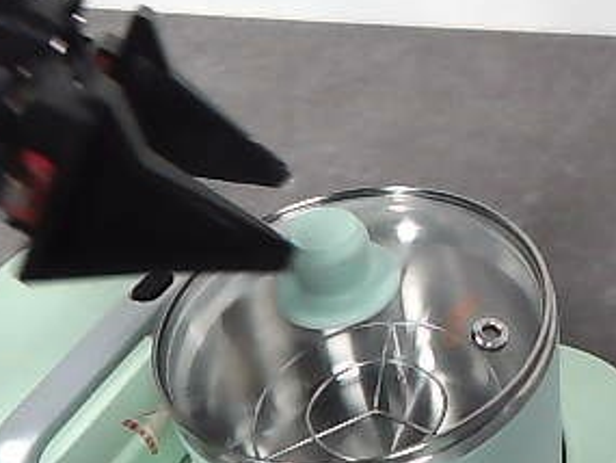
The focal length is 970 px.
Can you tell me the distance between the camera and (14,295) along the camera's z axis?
533 mm

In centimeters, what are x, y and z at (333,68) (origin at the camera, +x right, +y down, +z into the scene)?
(2.2, -13.7, 84.0)

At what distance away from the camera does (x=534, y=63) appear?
2.529 feet

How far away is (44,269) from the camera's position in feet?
1.047

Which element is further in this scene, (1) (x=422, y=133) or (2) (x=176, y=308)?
(1) (x=422, y=133)

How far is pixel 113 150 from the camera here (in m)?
0.306

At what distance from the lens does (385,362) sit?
15.02 inches

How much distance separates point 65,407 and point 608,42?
0.538m

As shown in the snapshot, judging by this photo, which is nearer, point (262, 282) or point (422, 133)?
point (262, 282)

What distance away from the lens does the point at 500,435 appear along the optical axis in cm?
33.1

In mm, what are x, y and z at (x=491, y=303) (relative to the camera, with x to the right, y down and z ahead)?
(72, 28, 380)

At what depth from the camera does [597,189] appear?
633mm

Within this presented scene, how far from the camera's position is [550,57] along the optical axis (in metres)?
0.772

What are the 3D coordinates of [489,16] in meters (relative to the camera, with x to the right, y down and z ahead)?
(0.149, -0.175, 0.827)

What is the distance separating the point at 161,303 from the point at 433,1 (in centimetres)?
49.2

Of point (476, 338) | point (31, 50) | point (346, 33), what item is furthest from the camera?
point (346, 33)

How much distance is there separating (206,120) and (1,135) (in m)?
0.102

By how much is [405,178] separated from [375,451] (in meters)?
0.355

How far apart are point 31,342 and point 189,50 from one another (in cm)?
49.2

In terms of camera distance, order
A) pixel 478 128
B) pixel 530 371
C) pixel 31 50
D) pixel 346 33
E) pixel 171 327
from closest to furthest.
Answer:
pixel 31 50 < pixel 530 371 < pixel 171 327 < pixel 478 128 < pixel 346 33

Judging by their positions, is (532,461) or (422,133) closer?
(532,461)

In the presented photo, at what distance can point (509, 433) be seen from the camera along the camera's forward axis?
334 mm

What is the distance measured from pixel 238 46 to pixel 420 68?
193mm
